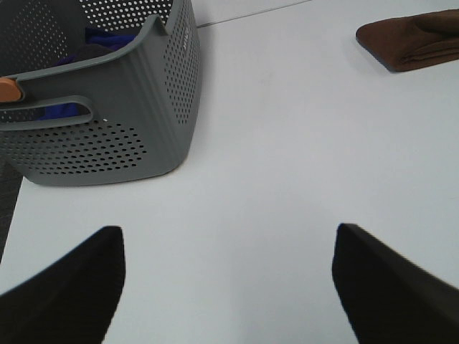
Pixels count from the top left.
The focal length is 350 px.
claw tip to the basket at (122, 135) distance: 29.2cm.
